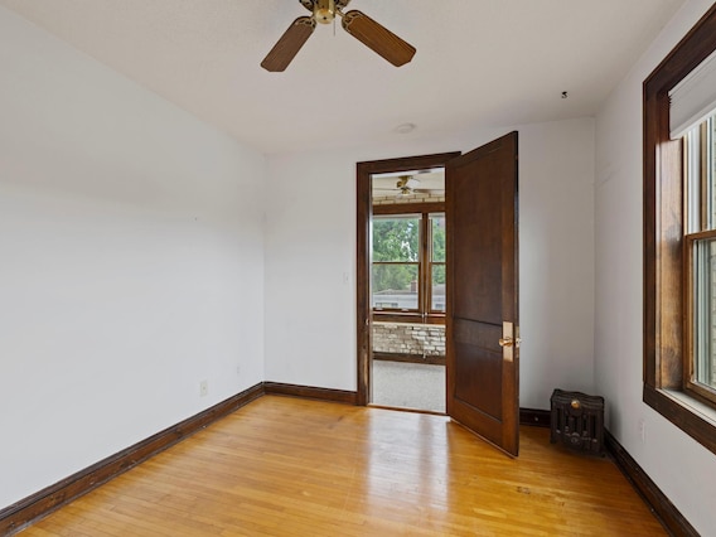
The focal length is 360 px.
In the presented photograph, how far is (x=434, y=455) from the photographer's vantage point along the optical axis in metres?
2.55

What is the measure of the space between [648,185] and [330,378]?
300 centimetres

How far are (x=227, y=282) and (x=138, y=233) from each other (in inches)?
39.9

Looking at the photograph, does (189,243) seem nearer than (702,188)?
No

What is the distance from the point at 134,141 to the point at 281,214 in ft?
5.30

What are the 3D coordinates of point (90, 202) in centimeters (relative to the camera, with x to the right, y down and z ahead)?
(-162, -40, 216)

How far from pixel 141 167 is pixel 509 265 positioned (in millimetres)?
2667

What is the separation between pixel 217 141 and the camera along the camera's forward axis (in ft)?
10.6

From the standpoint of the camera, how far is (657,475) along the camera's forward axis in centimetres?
191

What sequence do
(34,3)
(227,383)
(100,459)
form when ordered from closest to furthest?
(34,3)
(100,459)
(227,383)

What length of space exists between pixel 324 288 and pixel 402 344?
7.51 feet

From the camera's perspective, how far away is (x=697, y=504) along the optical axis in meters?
1.58

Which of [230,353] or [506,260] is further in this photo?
[230,353]

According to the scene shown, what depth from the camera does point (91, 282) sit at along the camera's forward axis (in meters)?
2.16

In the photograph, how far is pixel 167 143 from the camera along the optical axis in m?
2.70

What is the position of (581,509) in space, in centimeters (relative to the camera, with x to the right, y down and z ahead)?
(123, 132, 195)

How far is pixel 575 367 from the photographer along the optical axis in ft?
9.81

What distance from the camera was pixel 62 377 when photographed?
2.00 metres

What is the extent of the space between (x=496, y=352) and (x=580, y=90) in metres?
1.96

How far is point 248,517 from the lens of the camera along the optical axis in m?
1.91

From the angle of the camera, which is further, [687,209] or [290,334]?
[290,334]

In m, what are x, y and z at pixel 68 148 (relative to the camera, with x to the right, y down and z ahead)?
(-1.66, -0.69, 2.05)

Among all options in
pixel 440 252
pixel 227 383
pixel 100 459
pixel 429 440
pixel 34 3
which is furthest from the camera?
pixel 440 252
